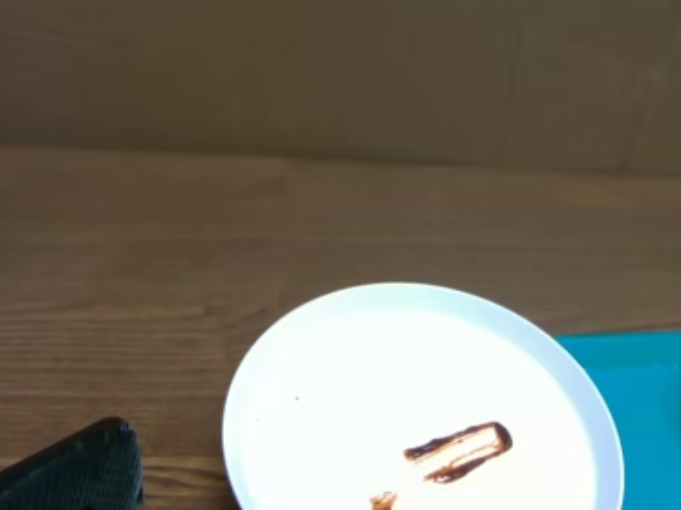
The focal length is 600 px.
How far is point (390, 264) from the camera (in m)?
0.445
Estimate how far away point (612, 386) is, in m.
0.343
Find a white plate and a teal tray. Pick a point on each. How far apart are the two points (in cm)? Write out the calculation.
White plate: pixel (398, 364), depth ≈ 32.1 cm
Teal tray: pixel (641, 366), depth ≈ 36.2 cm
Difference across the image ≈ 14.7 cm
Depth difference = 36.2 - 32.1 = 4.1 cm
Distance = √(difference across the image² + depth difference²) = √(14.7² + 4.1²) = 15.3 cm
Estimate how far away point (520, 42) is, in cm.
56.8
